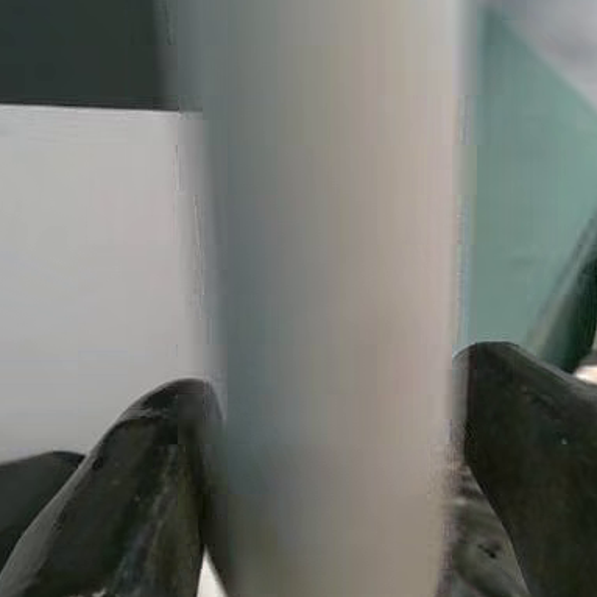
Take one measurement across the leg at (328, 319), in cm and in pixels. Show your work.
True span ≈ 2.9 cm
Endpoints: (220, 319), (455, 319)
Span in pixels = 455 - 220 = 235 px
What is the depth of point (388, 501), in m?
0.077
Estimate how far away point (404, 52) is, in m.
0.066
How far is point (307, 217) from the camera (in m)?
0.067
